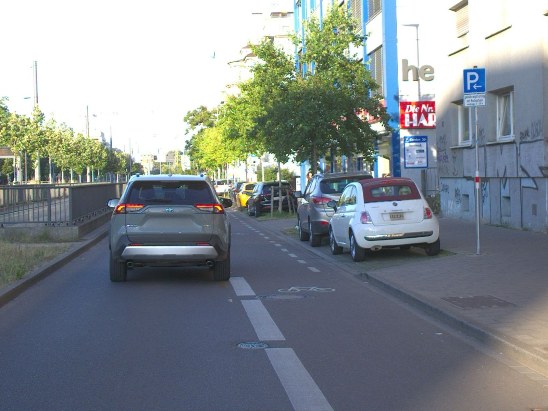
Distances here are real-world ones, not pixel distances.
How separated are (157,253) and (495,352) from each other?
7386mm

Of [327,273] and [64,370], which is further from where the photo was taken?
[327,273]

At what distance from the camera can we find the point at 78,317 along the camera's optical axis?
43.6 feet

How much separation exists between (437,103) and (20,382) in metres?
36.4

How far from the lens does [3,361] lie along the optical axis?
10.0m

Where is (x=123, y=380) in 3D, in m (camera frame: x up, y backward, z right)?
(-1.33, -8.98, -1.16)

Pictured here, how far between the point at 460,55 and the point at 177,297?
68.6ft

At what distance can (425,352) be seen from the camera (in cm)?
1039

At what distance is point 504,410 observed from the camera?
7810 millimetres

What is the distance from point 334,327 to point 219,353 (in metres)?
2.13

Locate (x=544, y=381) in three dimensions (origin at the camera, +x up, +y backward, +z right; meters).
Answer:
(-1.32, -8.91, 2.04)

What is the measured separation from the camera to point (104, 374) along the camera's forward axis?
9.29 m

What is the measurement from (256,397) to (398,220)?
1314 centimetres

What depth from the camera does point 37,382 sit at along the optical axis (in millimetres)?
8956

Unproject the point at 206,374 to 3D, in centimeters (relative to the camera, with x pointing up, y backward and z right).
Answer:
(-133, -929, -54)

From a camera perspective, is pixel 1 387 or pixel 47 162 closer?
pixel 1 387

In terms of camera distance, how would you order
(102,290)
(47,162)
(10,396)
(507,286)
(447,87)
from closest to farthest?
(10,396)
(507,286)
(102,290)
(447,87)
(47,162)

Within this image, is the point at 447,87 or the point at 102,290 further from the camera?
the point at 447,87

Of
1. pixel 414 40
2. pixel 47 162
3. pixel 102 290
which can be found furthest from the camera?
pixel 47 162

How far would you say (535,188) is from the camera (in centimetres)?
2741

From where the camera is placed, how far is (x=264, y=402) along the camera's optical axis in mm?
8159

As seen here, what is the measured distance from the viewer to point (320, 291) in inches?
639

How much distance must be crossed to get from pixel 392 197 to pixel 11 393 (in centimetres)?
1374
